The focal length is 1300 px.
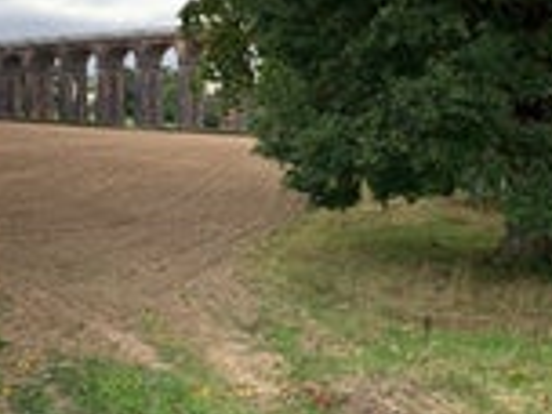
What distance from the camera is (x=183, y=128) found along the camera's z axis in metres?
59.4

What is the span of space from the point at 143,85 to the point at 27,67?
763 centimetres

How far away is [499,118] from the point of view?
43.7 feet

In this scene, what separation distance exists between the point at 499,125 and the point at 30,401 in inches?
242

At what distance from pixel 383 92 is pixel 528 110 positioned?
5.84ft

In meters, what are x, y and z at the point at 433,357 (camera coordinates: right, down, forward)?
(1.36, 1.30, 11.17)

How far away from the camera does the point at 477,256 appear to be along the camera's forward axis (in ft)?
54.0

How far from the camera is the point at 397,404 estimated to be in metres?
9.35

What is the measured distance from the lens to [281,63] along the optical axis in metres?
15.4

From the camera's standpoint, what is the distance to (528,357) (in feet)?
37.1

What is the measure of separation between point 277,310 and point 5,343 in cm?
327

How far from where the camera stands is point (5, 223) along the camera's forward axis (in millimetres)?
19271

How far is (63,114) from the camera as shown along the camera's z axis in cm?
6387

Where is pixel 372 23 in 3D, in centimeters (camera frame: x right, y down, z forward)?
(102, -191, 1359)

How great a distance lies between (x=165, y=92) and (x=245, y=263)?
51.9 m

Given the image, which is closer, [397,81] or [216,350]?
[216,350]

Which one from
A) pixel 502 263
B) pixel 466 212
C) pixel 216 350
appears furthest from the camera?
pixel 466 212

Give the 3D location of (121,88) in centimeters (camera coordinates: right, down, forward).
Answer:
(-685, -550, 6305)

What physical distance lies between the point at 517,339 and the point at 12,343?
4443 mm

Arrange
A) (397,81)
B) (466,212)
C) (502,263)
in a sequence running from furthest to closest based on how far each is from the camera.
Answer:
(466,212) > (502,263) > (397,81)

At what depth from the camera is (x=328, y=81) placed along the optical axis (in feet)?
47.7

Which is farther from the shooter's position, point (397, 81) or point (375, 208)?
point (375, 208)

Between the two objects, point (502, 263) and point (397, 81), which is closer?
point (397, 81)
